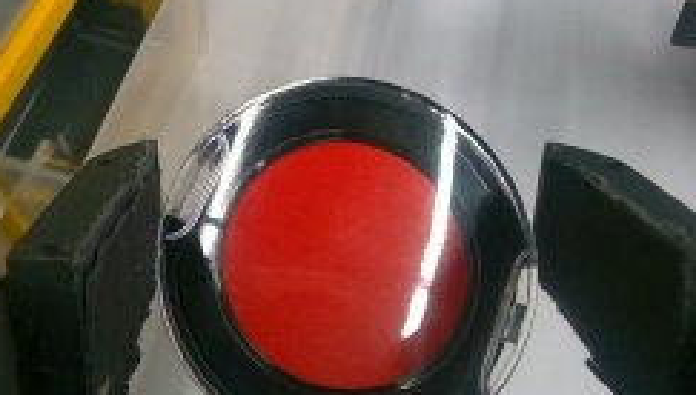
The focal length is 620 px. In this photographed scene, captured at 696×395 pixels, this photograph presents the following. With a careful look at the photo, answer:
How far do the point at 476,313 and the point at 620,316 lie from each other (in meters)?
0.017

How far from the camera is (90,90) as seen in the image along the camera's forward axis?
11.16 inches

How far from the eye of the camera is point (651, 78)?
1.206 ft

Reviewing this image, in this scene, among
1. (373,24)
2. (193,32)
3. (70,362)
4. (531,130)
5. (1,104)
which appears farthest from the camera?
(531,130)

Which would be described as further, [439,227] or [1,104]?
[1,104]

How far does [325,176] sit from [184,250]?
0.072ft

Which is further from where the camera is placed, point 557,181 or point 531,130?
point 531,130

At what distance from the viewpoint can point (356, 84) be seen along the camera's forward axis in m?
0.093

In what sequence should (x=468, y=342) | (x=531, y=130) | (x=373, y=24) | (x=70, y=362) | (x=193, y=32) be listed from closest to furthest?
(x=70, y=362)
(x=468, y=342)
(x=373, y=24)
(x=193, y=32)
(x=531, y=130)

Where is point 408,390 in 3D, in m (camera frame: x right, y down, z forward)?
(0.008, 0.025, 0.083)

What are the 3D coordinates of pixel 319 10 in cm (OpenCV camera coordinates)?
(-1.2, -7.9, 25.7)

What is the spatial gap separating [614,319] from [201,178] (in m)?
0.057

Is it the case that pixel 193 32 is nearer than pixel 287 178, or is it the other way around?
pixel 287 178

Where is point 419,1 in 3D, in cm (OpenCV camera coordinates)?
(4.2, -11.7, 36.8)

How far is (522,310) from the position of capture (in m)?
0.089

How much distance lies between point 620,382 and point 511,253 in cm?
2.0

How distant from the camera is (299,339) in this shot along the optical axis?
0.082 metres

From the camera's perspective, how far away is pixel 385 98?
0.093 metres

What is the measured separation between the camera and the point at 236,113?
8.9 cm

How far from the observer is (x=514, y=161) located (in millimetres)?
329

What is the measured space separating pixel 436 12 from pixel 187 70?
158 mm

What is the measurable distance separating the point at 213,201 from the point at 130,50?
238 millimetres

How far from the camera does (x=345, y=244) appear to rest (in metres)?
0.086
